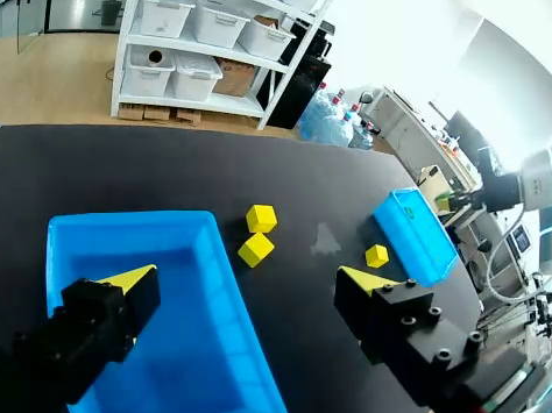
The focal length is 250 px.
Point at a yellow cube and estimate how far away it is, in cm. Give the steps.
Location: (256, 246)
Opposite edges: (244, 260), (267, 237)
Size in pixels = √((267 - 244)² + (260 - 237)²) = 33 px
Actual size ≈ 4.2 cm
Depth = focal length · actual size / size in pixels = 250 · 4.2 / 33 = 31.8 cm
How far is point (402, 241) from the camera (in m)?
0.426
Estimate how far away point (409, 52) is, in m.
2.354
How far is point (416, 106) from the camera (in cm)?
264.3
